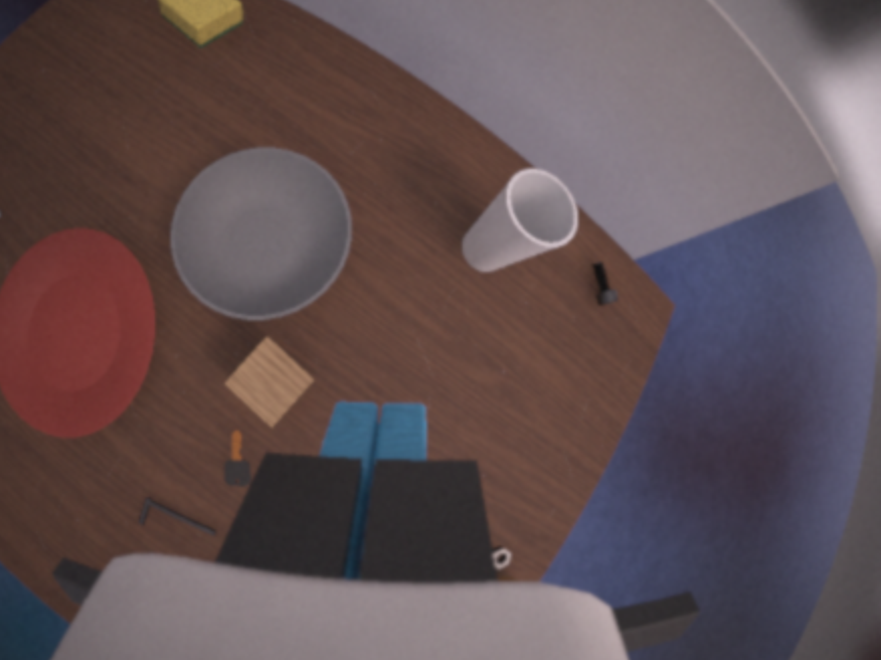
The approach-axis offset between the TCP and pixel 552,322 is 0.303 m.
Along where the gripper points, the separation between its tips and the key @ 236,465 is 0.159 m.
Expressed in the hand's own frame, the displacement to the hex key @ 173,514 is 0.198 m left, 0.188 m down and 0.120 m forward.
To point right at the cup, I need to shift 0.115 m right and 0.040 m up.
